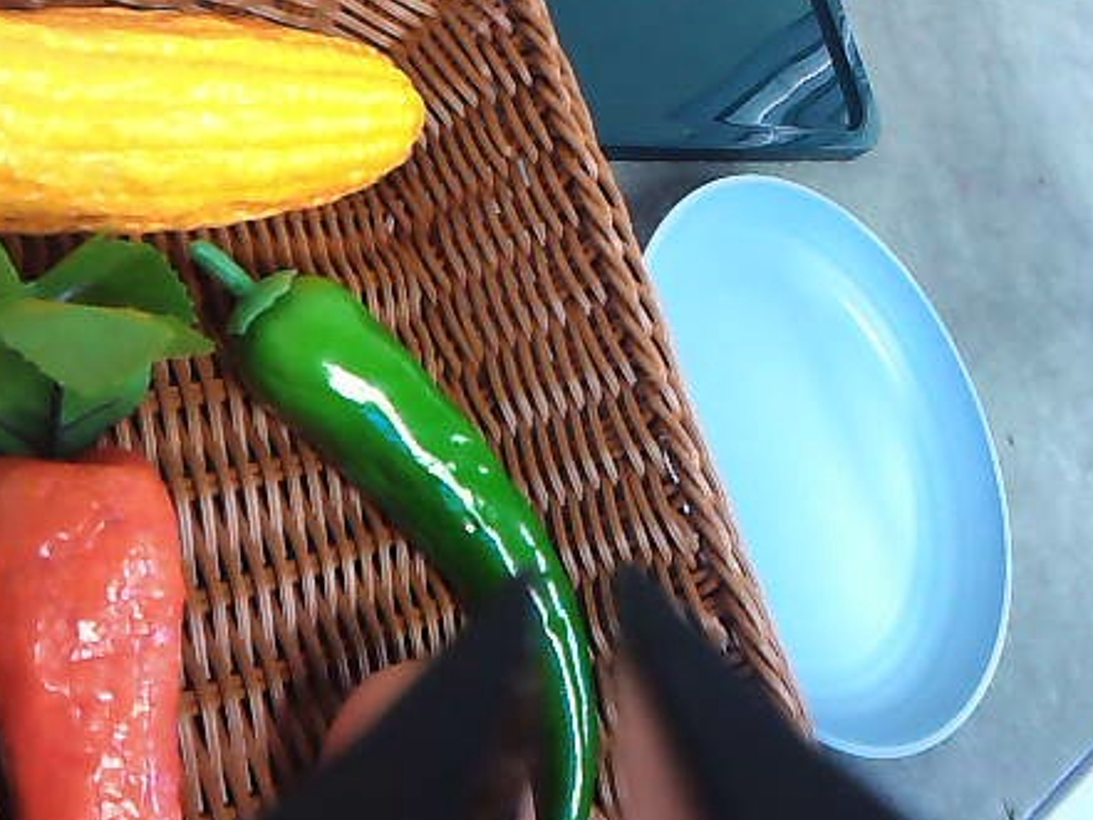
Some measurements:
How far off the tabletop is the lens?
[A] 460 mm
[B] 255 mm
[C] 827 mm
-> [B]
